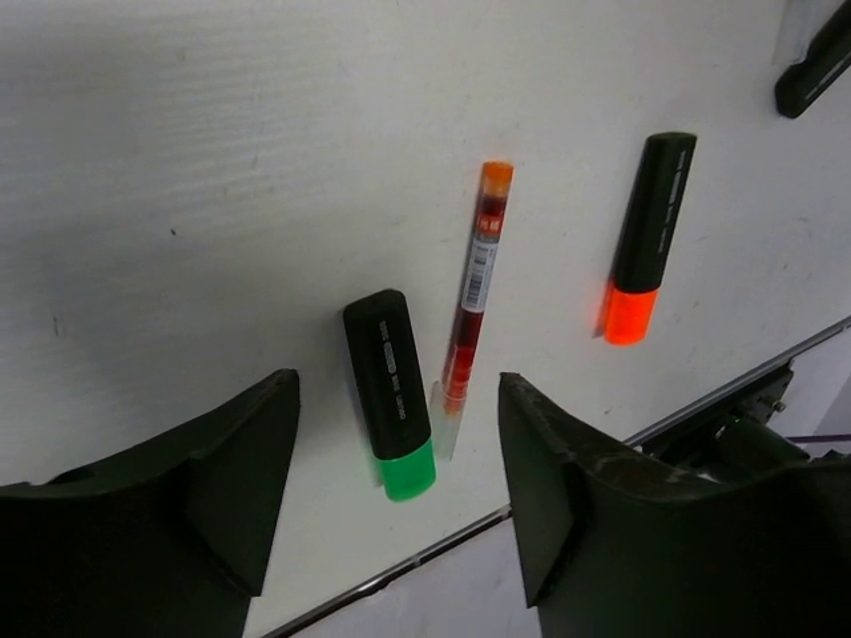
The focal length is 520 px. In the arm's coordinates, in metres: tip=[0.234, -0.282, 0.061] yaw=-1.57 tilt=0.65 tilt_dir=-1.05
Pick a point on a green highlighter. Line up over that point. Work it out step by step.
Green highlighter: at (382, 348)
Spot straight below the gripper: (327, 309)
Gap right in the image ≈ 0.015 m
Gap up in the image ≈ -0.016 m
Image right, in the arm's axes = (cos(yaw), sin(yaw)) = (cos(-1.57), sin(-1.57)) = (0.001, -1.000)
Image up, in the arm's axes = (-sin(yaw), cos(yaw)) = (1.000, 0.001)
Move = gap right × image right + gap up × image up = 0.015 × (0.001, -1.000) + (-0.016) × (1.000, 0.001) = (-0.016, -0.015) m
New position = tip + move = (0.234, -0.282) + (-0.016, -0.015) = (0.218, -0.297) m
Distance to move = √((-0.016)² + (-0.015)²) = 0.022 m
Lined up to begin with (within 0.02 m)? 0.022 ≥ 0.02, so no
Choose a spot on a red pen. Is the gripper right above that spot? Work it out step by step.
Red pen: at (497, 173)
Spot straight below the gripper: (327, 309)
Gap right in the image ≈ 0.066 m
Gap up in the image ≈ 0.039 m
Image right, in the arm's axes = (cos(yaw), sin(yaw)) = (cos(-1.57), sin(-1.57)) = (0.001, -1.000)
Image up, in the arm's axes = (-sin(yaw), cos(yaw)) = (1.000, 0.001)
Move = gap right × image right + gap up × image up = 0.066 × (0.001, -1.000) + 0.039 × (1.000, 0.001) = (0.039, -0.066) m
New position = tip + move = (0.234, -0.282) + (0.039, -0.066) = (0.273, -0.348) m
Distance to move = √(0.039² + (-0.066)²) = 0.077 m
Lined up (within 0.02 m)? 0.077 ≥ 0.02, so no
